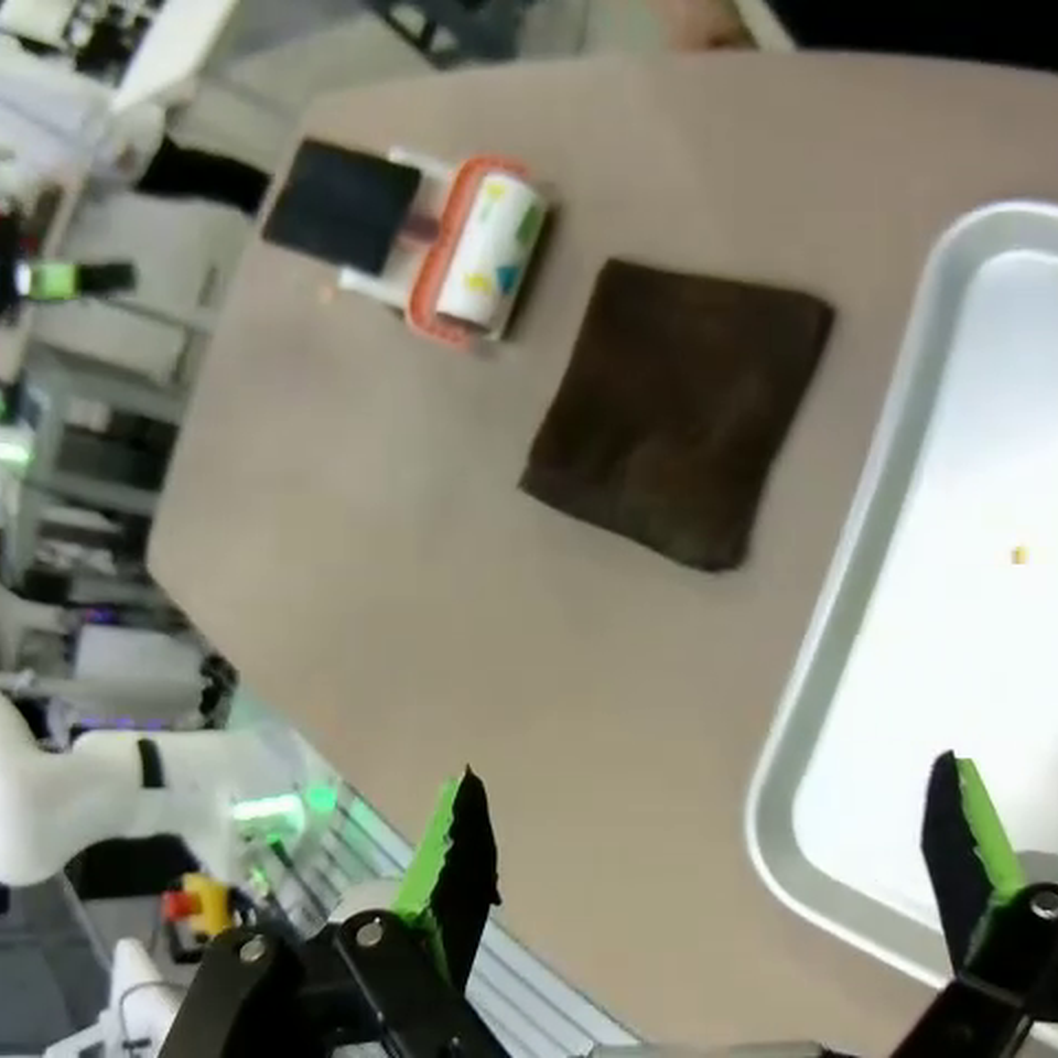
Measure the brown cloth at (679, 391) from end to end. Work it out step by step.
Physical span ≈ 15.4 cm
Edge pixels: (626, 535), (721, 281)
Span in pixels = sqrt((721 - 626)^2 + (535 - 281)^2) = 271 px
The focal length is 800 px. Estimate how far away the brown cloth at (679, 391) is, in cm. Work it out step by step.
Depth = focal length * physical span / span in pixels = 800 * 15.4 / 271 = 45.5 cm
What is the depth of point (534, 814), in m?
0.468
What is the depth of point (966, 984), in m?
0.068
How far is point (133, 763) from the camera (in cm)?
69.4
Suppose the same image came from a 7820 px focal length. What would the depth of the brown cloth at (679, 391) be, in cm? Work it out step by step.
Depth = focal length * physical span / span in pixels = 7820 * 15.4 / 271 = 444.4 cm
